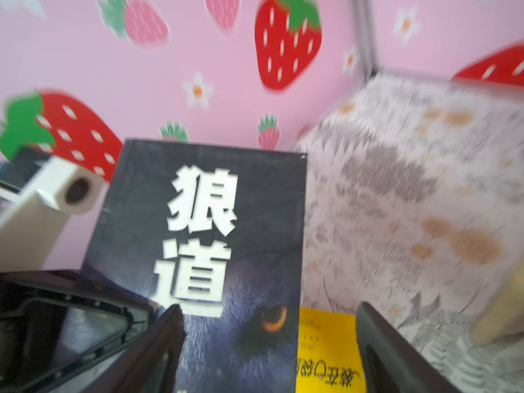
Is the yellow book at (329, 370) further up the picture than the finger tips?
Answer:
Nope
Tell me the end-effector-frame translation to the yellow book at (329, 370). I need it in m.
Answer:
right: 0.066 / down: 0.181 / forward: 0.069
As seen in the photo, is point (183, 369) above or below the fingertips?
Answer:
Below
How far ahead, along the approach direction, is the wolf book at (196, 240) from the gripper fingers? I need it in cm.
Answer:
5.6
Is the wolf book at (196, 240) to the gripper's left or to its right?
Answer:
left
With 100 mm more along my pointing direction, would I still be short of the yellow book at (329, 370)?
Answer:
Nope
